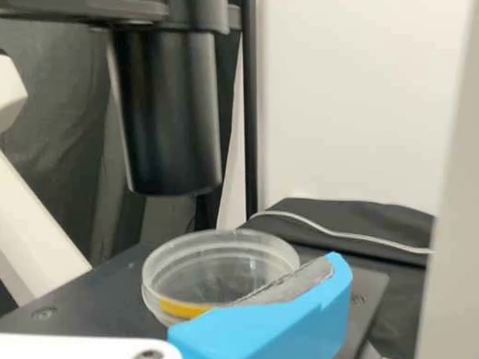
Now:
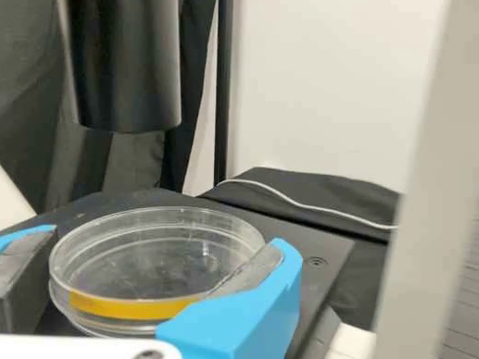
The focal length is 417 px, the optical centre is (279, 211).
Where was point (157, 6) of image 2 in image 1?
[194, 87]
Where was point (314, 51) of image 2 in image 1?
[335, 83]
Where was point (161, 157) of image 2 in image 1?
[195, 195]
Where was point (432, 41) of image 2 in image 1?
[451, 63]
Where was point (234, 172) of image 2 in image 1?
[266, 204]
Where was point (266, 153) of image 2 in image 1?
[296, 183]
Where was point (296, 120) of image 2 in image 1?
[323, 150]
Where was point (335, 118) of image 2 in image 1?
[362, 146]
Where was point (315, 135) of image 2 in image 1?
[343, 163]
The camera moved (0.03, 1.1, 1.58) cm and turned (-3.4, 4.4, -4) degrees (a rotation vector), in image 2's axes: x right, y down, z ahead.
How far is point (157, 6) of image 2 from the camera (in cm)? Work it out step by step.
In image 1: (194, 87)
Lens distortion: small
With the camera's turn undone = (194, 87) rotated by (3.4, -4.4, 4) degrees = (168, 50)
Parallax in y = 50 - 6 = 44 px
Pixels from centre = 50 - 211 = -161 px
Depth = (focal length * move down - pixels from centre * move ahead) / parallax = (417 * 1.1 - (-161) * 1.58) / 44 = (458.7 - (-254.38)) / 44 = 713.08 / 44 = 16.2 cm
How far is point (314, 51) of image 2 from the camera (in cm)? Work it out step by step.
In image 1: (335, 83)
Lens distortion: small
With the camera's turn undone = (335, 83) rotated by (3.4, -4.4, 4) degrees = (313, 60)
Parallax in y = 60 - 51 = 9 px, too small to triangulate
Depth ≈ 77.9 cm
